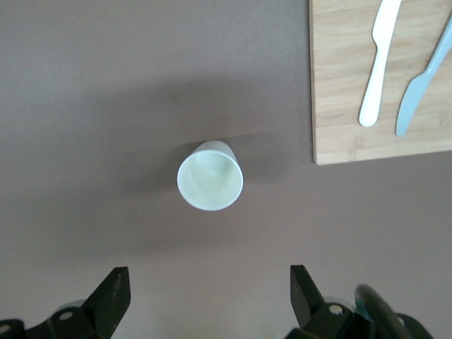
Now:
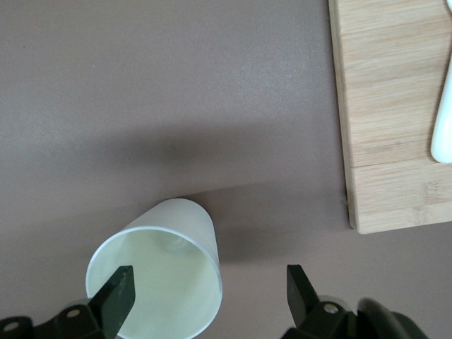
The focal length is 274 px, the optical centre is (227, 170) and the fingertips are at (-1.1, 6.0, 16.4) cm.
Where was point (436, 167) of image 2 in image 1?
[362, 128]
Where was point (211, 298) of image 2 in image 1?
[236, 187]
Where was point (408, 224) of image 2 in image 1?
[345, 160]
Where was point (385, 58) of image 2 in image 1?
[338, 65]
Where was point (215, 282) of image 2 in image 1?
[240, 176]
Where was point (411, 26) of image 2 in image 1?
[353, 48]
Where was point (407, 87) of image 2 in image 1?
[349, 82]
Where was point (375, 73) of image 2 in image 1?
[331, 73]
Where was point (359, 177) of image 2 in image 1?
[319, 132]
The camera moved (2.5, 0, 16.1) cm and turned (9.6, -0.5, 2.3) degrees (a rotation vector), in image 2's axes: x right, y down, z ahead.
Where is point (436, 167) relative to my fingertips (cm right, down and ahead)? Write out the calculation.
Same point in image 1: (362, 128)
Lens distortion: small
Corrected for the turn = (362, 128) rotated by (-9.6, 0.5, -2.3) degrees = (362, 169)
Parallax in x = 362 − 436 = -74 px
Pixels from centre = 362 − 227 = 135 px
Depth = (focal length × move right − pixels from centre × move ahead) / parallax = (274 × 2.5 − 135 × 16.1) / (-74) = (685 − 2173.5) / (-74) = -1488.5 / (-74) = 20.1 cm
Right of the camera ≈ 15.5 cm
Down from the camera ≈ -0.3 cm
Offset = (right, down, depth) − fingertips = (15.5, -0.3, 20.1) − (-1.1, 6.0, 16.4) = (16.6, -6.3, 3.7) cm
Between the fingers? no
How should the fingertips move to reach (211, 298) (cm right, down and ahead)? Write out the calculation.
Same point in image 1: (236, 187)
Lens distortion: small
Corrected for the turn = (236, 187) rotated by (-9.6, 0.5, -2.3) degrees = (240, 234)
Parallax in y = 234 − 298 = -64 px
Pixels from centre = 234 − 170 = 64 px
Depth = (focal length × move down − pixels from centre × move ahead) / parallax = (274 × 0 − 64 × 16.1) / (-64) = (0 − 1030.4) / (-64) = -1030.4 / (-64) = 16.1 cm
Right of the camera = (x − centre x) × depth / focal length = (211 − 227) × 16.1 / 274 = -0.9 cm
Down from the camera = (y − centre y) × depth / focal length = (298 − 170) × 16.1 / 274 = 7.5 cm
Offset = (right, down, depth) − fingertips = (-0.9, 7.5, 16.1) − (-1.1, 6.0, 16.4) = (0.2, 1.5, -0.3) cm
Between the fingers? maybe
